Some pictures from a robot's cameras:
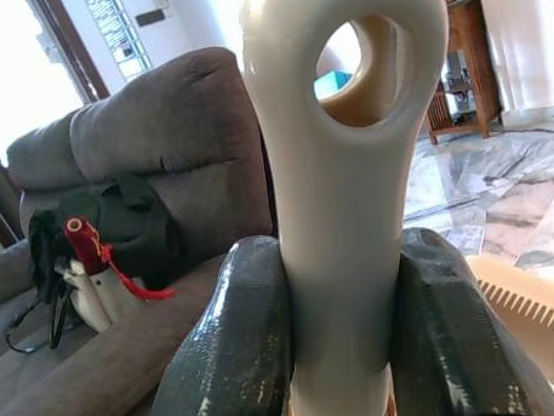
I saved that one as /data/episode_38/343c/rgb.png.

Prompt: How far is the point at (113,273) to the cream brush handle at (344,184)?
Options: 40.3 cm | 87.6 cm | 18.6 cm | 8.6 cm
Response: 87.6 cm

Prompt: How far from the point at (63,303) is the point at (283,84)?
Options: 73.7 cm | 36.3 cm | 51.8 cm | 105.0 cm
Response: 105.0 cm

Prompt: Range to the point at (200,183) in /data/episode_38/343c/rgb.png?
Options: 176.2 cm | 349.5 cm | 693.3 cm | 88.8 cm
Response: 88.8 cm

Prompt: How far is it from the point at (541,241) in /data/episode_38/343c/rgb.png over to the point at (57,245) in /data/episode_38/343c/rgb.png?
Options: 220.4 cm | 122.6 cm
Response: 122.6 cm

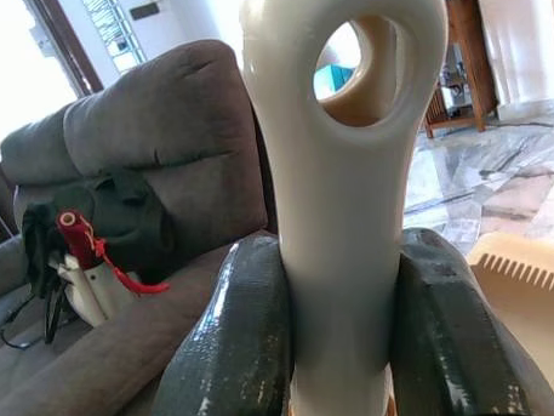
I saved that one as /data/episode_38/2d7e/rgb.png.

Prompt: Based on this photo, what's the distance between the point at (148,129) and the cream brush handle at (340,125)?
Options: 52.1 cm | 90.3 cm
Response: 90.3 cm

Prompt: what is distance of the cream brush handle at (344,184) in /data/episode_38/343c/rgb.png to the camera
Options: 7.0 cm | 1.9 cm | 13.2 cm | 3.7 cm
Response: 7.0 cm

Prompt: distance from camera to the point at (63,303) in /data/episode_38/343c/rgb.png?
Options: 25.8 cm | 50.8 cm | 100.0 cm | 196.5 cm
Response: 100.0 cm

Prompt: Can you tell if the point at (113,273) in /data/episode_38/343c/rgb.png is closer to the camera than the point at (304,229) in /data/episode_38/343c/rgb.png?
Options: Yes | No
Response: No

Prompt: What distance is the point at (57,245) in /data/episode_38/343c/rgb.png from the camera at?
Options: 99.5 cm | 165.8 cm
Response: 99.5 cm

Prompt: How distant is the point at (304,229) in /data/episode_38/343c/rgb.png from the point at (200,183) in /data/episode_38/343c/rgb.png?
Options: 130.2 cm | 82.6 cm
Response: 82.6 cm

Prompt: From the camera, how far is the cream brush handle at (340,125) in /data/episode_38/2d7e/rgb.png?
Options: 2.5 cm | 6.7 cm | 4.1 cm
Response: 6.7 cm

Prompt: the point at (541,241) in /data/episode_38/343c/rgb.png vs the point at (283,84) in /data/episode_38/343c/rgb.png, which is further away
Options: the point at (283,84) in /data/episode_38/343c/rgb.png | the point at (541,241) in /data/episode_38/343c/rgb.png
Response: the point at (541,241) in /data/episode_38/343c/rgb.png

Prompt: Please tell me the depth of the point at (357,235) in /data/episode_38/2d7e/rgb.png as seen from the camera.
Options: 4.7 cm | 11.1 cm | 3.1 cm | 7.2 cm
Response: 7.2 cm

